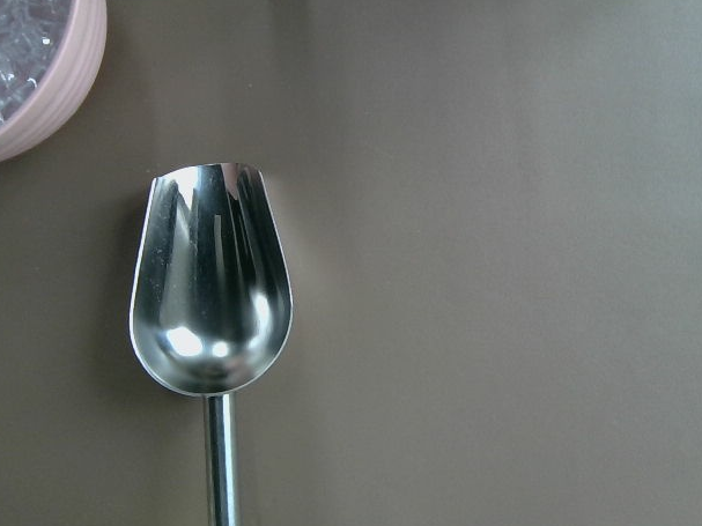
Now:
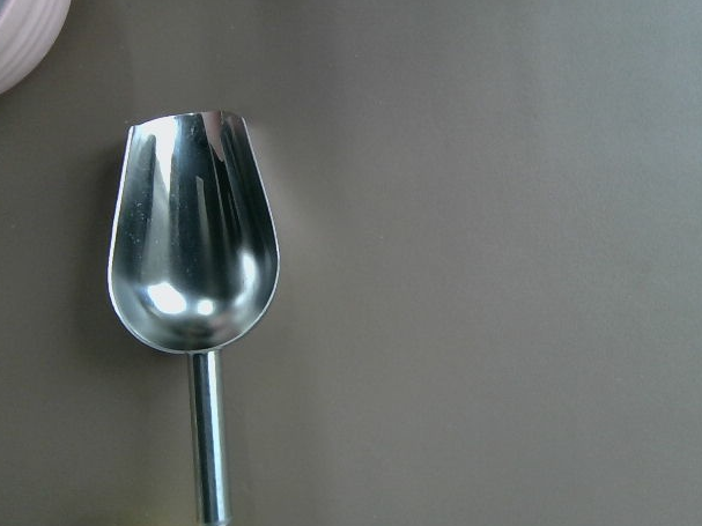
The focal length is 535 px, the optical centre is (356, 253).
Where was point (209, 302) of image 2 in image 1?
[224, 344]
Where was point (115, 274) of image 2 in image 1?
[135, 319]
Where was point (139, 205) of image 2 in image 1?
[159, 251]
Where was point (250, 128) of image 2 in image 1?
[266, 179]
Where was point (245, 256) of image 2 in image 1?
[259, 300]
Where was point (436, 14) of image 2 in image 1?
[442, 75]
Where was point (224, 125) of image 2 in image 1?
[242, 175]
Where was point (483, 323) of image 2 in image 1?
[485, 366]
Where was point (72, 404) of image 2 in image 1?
[88, 440]
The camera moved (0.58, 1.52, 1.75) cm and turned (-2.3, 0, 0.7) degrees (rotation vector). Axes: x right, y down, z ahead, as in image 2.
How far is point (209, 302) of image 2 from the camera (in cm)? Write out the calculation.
In image 1: (224, 344)
Lens distortion: small
Without the rotation = (224, 344) rotated by (2.3, 0, -0.7) degrees = (226, 324)
Shift in y = 324 − 302 = 22 px
Pixels from centre = 324 − 253 = 71 px
Depth = (focal length × move down − pixels from centre × move ahead) / shift = (535 × 1.52 − 71 × 1.75) / 22 = (813.2 − 124.25) / 22 = 688.95 / 22 = 31.3 cm
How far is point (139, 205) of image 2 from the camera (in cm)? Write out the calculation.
In image 1: (159, 251)
Lens distortion: small
Without the rotation = (159, 251) rotated by (2.3, 0, -0.7) degrees = (159, 232)
Shift in y = 232 − 205 = 27 px
Pixels from centre = 232 − 253 = -21 px
Depth = (focal length × move down − pixels from centre × move ahead) / shift = (535 × 1.52 − (-21) × 1.75) / 27 = (813.2 − (-36.75)) / 27 = 849.95 / 27 = 31.5 cm
